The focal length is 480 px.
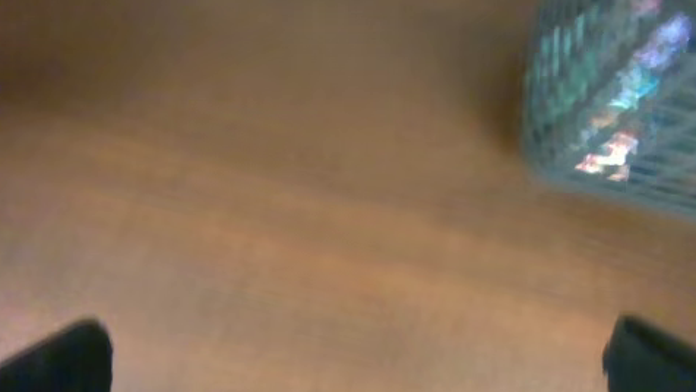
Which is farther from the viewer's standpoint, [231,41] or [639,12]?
[231,41]

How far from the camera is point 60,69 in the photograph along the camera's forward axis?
476 mm

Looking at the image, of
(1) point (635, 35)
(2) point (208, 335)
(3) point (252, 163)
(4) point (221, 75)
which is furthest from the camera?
(4) point (221, 75)

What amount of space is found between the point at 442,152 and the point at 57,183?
1.164ft

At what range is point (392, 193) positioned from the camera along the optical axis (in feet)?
1.488

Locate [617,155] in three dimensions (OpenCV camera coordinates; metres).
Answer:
(0.222, -0.033, 0.375)

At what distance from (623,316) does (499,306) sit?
0.119 metres

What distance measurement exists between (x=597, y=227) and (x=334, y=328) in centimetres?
27.5

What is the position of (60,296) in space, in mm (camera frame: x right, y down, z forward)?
(-229, 80, 395)

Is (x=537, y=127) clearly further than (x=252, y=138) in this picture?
No

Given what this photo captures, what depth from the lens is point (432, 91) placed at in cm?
50.3

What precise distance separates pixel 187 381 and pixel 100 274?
4.53 inches

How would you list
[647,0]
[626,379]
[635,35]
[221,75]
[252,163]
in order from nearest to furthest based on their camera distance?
[626,379] < [647,0] < [635,35] < [252,163] < [221,75]

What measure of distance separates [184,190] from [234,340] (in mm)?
140

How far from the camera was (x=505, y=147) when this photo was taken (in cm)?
48.3

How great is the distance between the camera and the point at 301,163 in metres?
0.458

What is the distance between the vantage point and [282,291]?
1.346 feet

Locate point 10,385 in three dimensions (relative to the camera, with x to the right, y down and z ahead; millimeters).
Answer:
(-47, 26, 70)

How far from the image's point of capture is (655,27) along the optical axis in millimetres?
247

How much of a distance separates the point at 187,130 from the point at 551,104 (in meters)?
0.331

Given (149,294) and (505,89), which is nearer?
(149,294)

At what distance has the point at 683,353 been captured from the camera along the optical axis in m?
0.078

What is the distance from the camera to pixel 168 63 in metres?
0.489
